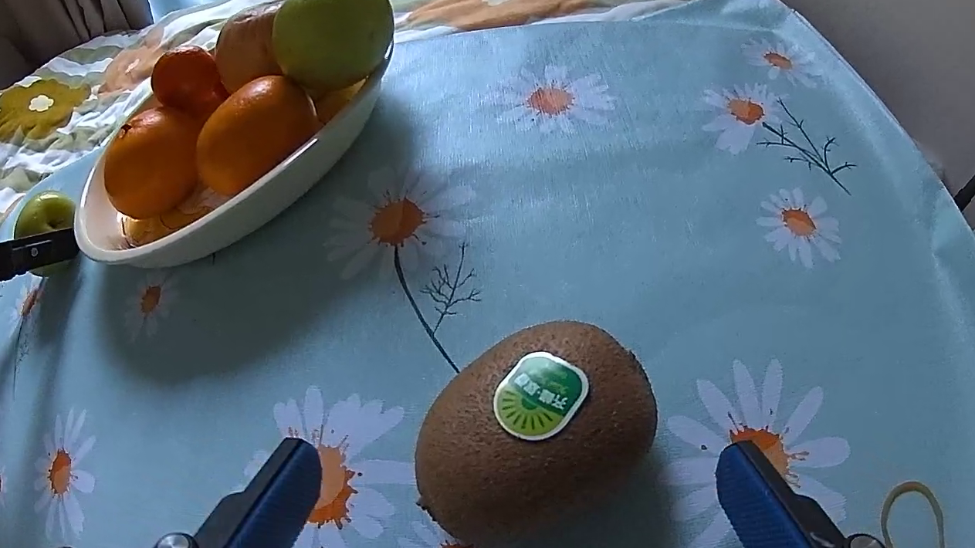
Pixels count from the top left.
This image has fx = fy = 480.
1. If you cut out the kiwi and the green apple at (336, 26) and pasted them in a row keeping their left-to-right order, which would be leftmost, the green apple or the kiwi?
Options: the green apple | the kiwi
the green apple
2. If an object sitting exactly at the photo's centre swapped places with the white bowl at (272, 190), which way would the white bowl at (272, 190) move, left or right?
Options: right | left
right
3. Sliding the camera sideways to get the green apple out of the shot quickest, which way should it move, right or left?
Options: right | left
right
